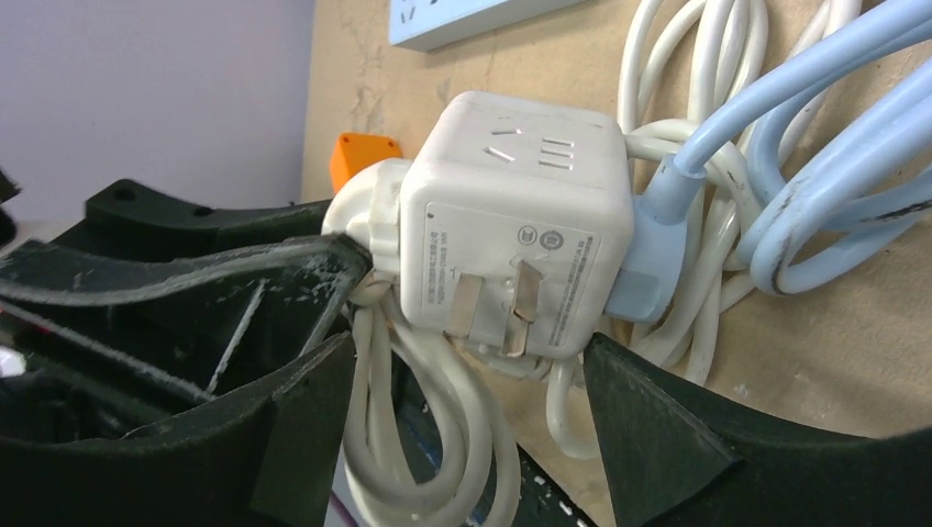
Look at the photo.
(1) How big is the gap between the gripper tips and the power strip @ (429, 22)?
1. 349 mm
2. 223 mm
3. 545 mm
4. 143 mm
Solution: 2
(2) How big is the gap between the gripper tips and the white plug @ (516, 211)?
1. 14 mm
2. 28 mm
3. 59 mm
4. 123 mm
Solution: 3
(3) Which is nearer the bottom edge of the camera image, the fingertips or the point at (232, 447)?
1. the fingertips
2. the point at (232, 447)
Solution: 2
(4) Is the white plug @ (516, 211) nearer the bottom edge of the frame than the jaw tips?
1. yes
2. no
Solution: 2
